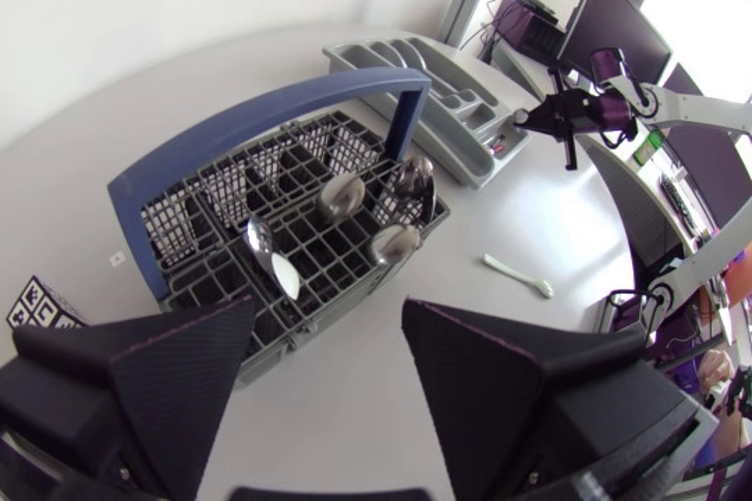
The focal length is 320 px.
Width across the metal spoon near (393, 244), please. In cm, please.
Around 3.5 centimetres, I'd say.
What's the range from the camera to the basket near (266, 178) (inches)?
Estimated at 9.3 inches.
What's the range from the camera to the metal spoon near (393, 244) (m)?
Its depth is about 0.208 metres.
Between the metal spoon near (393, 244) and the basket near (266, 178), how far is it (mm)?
It comes to 106 millimetres.
